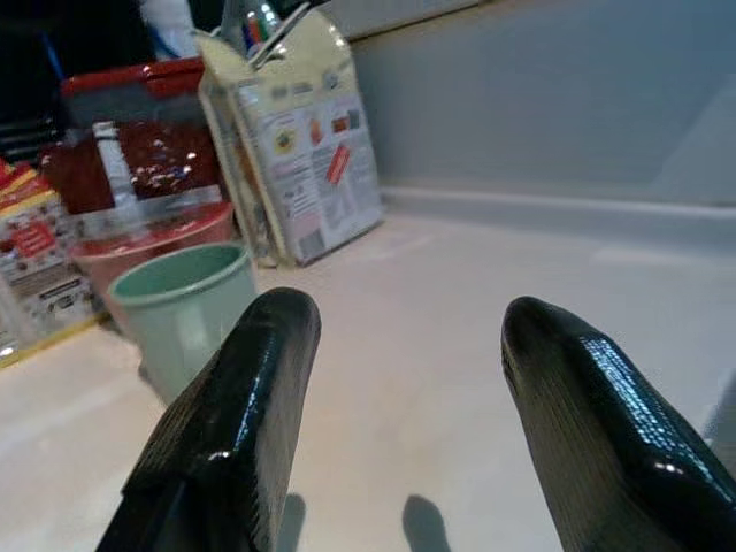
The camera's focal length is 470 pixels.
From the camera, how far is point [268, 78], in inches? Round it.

16 in.

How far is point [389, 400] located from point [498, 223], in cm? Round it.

26 cm.

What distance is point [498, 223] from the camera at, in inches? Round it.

18 in.

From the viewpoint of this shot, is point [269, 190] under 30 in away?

Yes.

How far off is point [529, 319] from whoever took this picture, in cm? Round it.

9 cm.

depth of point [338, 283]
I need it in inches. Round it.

17 in.

